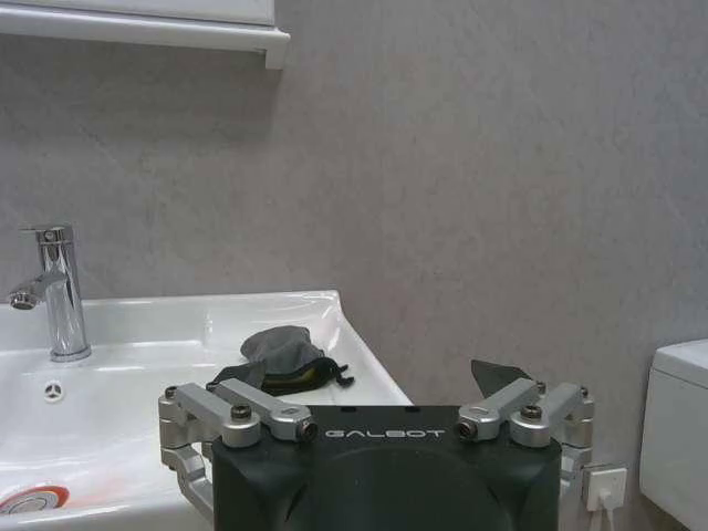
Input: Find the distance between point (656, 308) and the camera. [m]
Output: 0.910 m
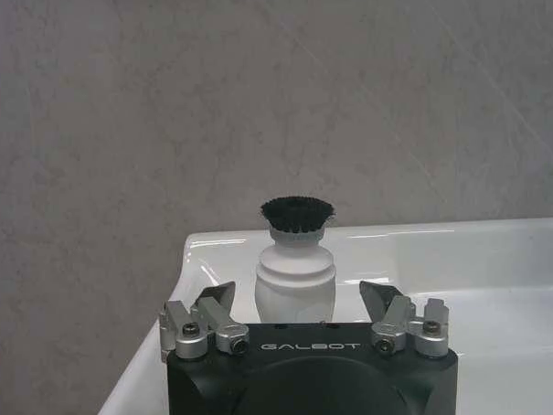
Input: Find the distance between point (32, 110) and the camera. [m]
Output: 0.361 m
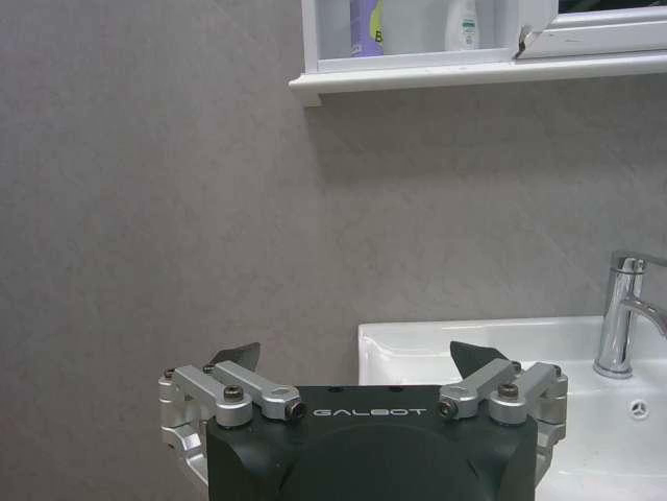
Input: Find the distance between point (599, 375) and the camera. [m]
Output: 0.630 m
